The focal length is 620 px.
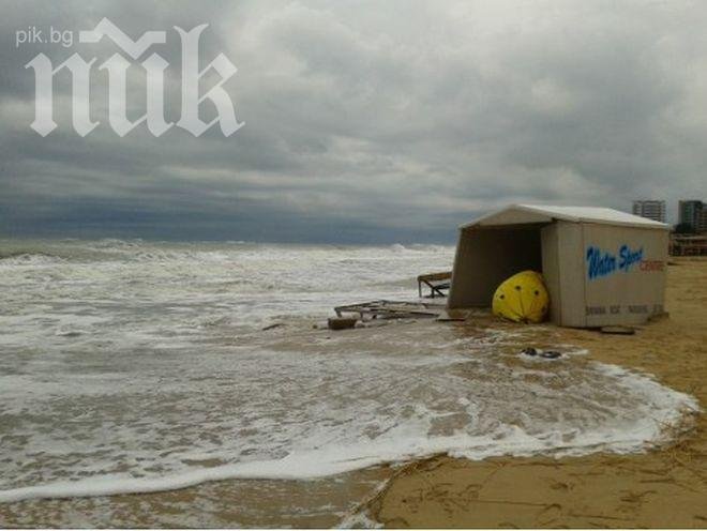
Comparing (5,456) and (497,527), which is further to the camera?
(5,456)

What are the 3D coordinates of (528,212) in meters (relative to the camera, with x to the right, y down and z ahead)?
(3.28, -0.99, 11.54)

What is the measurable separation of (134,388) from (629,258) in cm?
917

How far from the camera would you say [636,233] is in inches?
470

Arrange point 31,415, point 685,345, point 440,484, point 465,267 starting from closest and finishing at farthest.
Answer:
point 440,484 < point 31,415 < point 685,345 < point 465,267

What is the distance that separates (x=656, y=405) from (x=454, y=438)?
218cm

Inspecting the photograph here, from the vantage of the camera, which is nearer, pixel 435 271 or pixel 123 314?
pixel 123 314

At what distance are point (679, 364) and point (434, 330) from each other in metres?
4.13

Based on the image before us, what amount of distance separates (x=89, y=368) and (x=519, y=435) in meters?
5.83

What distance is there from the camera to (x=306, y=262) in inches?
1686

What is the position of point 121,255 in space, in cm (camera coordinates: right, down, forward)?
(-1538, -67, 4091)

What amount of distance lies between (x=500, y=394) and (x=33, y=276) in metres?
25.3

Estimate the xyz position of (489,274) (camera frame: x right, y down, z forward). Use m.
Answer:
(3.21, 0.22, 14.60)

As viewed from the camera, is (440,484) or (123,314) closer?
(440,484)

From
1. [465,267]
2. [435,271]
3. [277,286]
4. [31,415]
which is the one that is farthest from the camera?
[435,271]

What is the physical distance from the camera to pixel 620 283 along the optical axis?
37.9ft

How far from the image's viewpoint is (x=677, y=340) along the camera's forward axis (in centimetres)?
962

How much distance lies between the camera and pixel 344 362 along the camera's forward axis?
817cm

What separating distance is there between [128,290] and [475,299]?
12.9 m

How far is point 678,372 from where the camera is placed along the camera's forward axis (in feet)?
23.8

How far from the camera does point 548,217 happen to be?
436 inches

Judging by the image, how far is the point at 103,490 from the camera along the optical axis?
13.2 feet

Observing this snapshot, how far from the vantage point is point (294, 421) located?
548 centimetres
